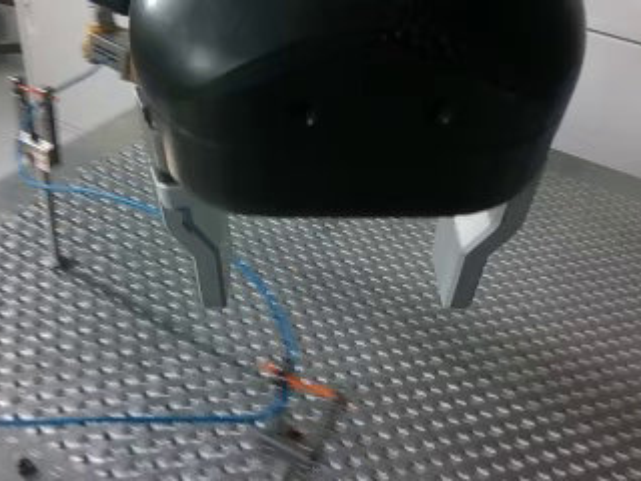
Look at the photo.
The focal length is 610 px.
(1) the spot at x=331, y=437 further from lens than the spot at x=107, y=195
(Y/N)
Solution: N
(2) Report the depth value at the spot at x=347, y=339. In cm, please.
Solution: 50.3
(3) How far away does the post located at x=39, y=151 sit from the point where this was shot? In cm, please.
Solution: 43.5
